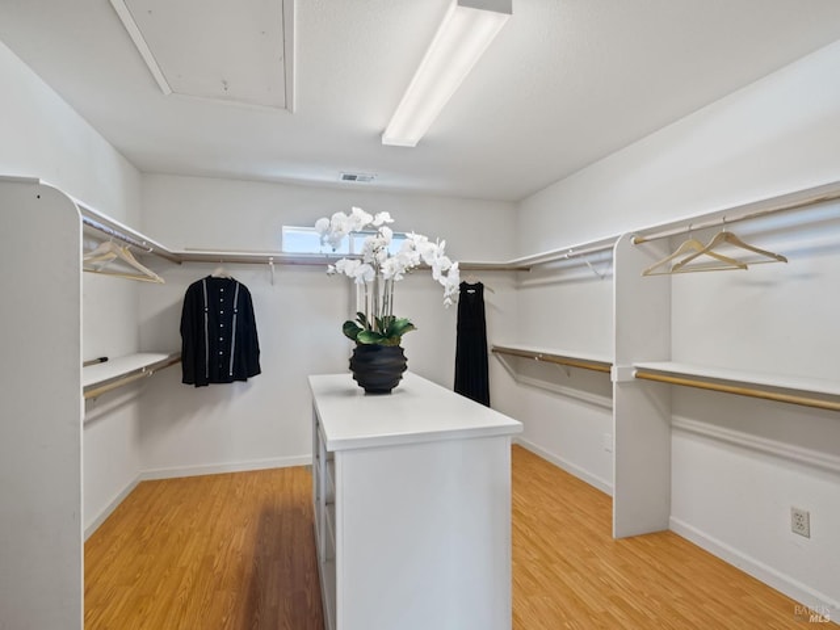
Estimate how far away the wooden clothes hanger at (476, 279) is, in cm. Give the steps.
Edge pixels: (462, 276), (496, 291)
Physical span ≈ 37.0 cm
Apparent span = √((496 − 462)² + (291 − 276)²) = 37 px
Focal length ≈ 430 px
Distance from the camera = focal length × physical span / apparent span = 430 × 37.0 / 37 = 430.0 cm
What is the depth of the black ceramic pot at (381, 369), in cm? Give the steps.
Edge pixels: (349, 368), (407, 368)
Physical span ≈ 25.7 cm
Apparent span = 407 − 349 = 58 px
Distance from the camera = focal length × physical span / apparent span = 430 × 25.7 / 58 = 190.5 cm
